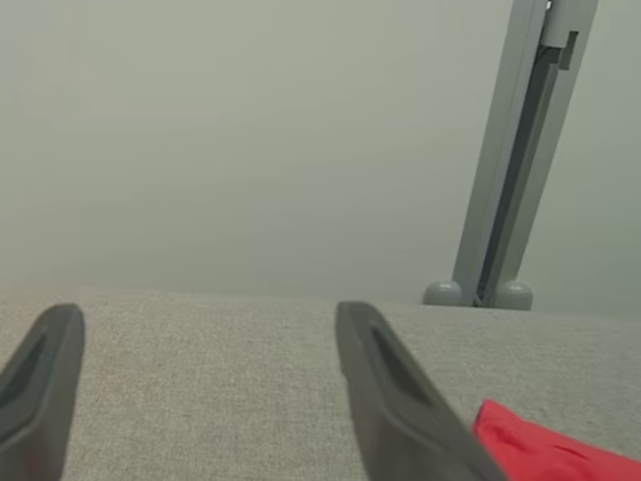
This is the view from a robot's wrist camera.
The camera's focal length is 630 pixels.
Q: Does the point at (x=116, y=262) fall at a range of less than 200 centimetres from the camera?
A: yes
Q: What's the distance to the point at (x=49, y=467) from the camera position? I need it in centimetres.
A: around 7.6 centimetres
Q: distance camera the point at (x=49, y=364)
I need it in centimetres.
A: around 8.2 centimetres
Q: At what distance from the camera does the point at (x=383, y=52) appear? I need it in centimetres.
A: around 61.7 centimetres
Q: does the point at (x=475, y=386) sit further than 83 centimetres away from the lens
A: no
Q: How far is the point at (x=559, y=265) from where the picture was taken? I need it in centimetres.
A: around 72.7 centimetres
